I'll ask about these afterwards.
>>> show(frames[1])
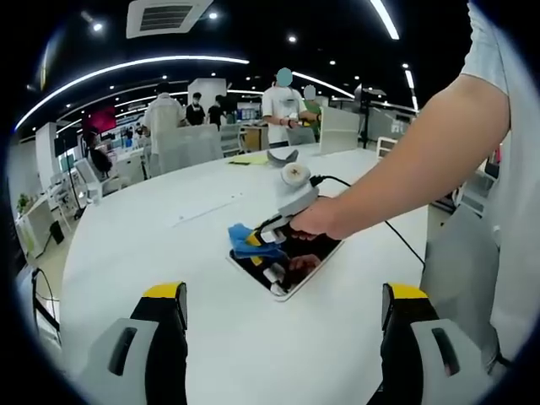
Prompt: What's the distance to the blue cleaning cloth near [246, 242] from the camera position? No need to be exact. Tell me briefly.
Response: Close to 375 millimetres.

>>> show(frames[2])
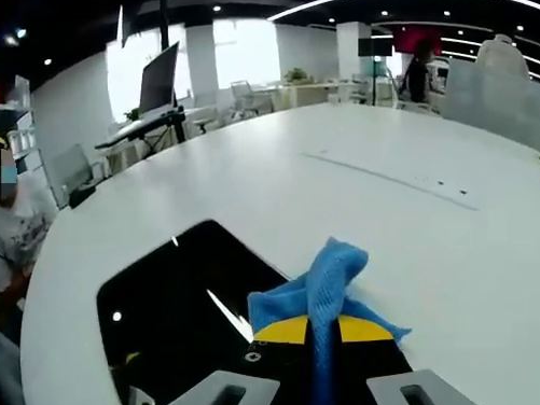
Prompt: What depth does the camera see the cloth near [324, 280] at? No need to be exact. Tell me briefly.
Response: Roughly 112 millimetres.

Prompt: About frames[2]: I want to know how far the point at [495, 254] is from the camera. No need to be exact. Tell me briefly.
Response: Somewhere near 123 millimetres.

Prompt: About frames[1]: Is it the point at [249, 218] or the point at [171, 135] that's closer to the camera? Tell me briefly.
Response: That's the point at [249, 218].

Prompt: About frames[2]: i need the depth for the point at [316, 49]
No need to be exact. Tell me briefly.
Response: Close to 5247 millimetres.

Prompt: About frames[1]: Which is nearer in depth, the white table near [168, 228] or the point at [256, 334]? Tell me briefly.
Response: The point at [256, 334] is in front.

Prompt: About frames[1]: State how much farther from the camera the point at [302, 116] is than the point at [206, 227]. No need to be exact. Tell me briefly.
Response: 1181 millimetres farther.

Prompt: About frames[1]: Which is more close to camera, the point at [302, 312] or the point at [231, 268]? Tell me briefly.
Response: The point at [302, 312] sits closer.

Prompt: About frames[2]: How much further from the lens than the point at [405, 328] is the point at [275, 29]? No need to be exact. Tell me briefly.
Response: Looks like 4418 millimetres.

